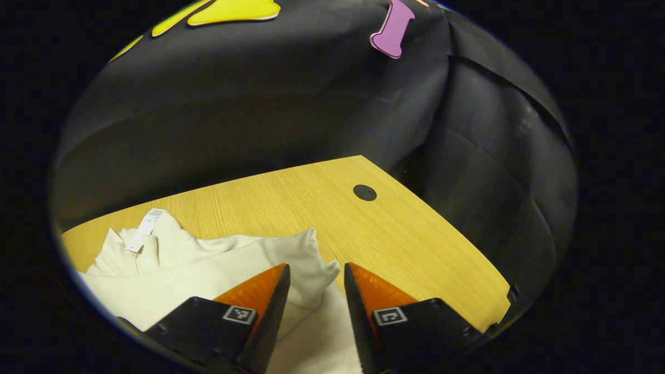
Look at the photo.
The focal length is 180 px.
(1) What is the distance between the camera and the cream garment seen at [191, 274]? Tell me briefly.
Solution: That's 13.1 centimeters.
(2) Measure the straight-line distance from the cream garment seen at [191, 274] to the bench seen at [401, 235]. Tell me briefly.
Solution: They're about 31.7 centimeters apart.
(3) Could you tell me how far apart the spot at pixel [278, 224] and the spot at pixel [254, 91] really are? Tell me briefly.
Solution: Around 25.1 centimeters, point to point.
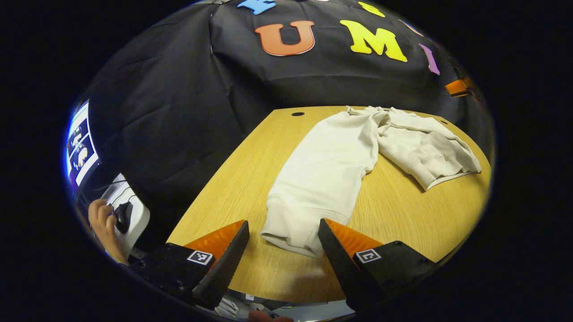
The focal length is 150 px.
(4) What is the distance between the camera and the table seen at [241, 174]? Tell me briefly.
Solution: That's 25.1 centimeters.
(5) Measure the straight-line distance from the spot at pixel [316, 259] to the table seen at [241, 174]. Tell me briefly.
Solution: They're about 19.8 centimeters apart.
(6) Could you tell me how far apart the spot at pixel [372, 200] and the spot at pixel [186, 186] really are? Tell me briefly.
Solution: Around 73.7 centimeters, point to point.
